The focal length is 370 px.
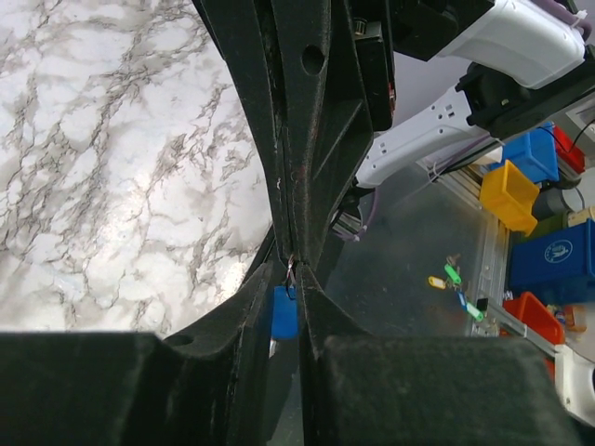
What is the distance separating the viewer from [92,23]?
0.60 m

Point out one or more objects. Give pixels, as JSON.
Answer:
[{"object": "tag", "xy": [284, 311]}, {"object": "thin ring", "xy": [291, 268]}]

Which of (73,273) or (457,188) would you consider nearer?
(73,273)

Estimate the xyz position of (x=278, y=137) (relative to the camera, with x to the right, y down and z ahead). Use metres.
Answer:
(-0.008, -0.035, 0.142)

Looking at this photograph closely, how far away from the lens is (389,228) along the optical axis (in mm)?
786

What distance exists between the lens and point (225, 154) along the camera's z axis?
0.65 m

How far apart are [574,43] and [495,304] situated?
2.125 feet

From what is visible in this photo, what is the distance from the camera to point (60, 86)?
1.787 feet

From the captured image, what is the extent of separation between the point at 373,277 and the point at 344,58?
0.61 m

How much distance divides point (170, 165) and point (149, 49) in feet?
0.74

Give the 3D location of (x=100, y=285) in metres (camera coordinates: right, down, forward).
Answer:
(-0.272, 0.079, 0.493)

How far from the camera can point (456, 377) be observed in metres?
0.03

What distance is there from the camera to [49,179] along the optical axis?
1.642ft

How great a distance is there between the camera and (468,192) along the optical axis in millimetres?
967

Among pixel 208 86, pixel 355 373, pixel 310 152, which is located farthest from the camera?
pixel 208 86

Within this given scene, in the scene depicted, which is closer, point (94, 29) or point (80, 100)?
point (80, 100)

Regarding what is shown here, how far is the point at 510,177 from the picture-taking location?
3.181 feet

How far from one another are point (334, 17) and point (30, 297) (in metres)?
0.50
